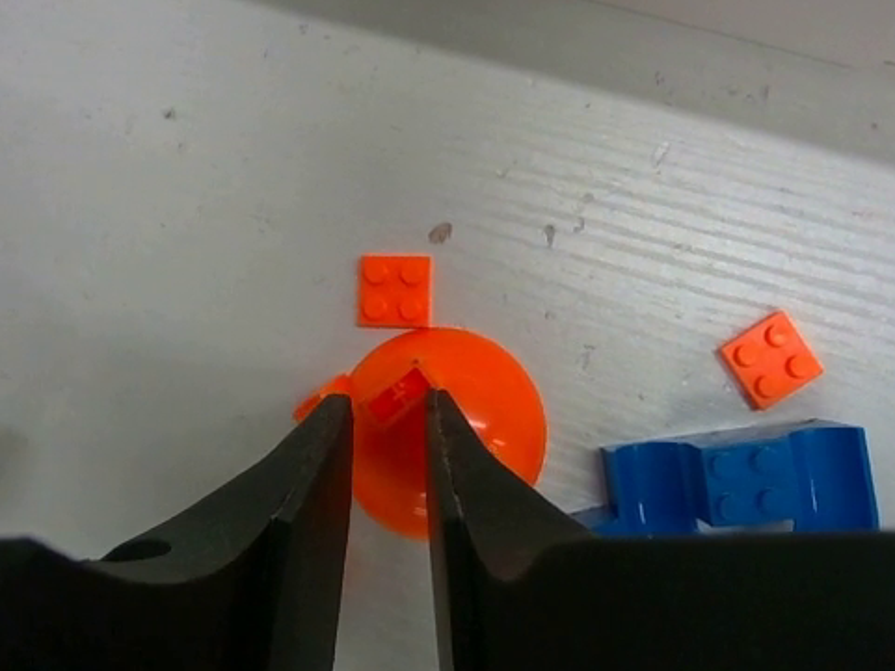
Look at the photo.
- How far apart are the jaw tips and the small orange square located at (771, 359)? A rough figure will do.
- approx. 8 centimeters
